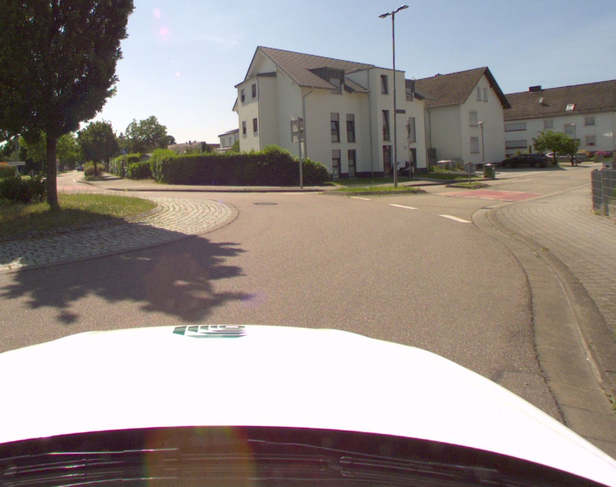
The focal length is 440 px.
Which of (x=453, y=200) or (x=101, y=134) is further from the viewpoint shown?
(x=101, y=134)

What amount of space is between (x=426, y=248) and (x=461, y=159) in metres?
43.5

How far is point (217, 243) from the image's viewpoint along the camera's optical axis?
7576 millimetres

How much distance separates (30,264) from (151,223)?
387 centimetres

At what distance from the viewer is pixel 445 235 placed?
915 centimetres

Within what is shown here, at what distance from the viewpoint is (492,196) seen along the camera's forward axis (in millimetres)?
20321

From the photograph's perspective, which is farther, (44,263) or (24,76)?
(24,76)

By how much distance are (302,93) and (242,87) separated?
27.1 feet

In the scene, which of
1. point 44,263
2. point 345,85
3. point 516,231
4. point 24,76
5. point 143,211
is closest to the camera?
point 44,263

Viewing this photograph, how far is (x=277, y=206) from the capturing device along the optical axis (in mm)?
13933

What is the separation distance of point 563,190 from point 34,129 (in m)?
24.0

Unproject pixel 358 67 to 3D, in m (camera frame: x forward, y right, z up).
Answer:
(42.26, 4.76, 16.49)

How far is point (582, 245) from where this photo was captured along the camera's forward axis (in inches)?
326

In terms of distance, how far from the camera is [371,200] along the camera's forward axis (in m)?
16.7

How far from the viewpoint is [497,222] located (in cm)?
1129

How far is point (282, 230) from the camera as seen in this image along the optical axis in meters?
9.25

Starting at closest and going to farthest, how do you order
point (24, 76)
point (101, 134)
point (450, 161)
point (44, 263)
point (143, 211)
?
point (44, 263) < point (24, 76) < point (143, 211) < point (101, 134) < point (450, 161)

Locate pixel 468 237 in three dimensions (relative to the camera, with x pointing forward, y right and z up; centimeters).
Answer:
(908, 279, 20)

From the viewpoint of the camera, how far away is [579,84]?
2974 inches

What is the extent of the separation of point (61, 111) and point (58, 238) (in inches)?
128

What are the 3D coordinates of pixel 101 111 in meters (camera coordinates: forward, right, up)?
(9.81, -5.06, 3.12)

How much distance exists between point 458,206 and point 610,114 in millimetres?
68121

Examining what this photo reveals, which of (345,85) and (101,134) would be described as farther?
(101,134)
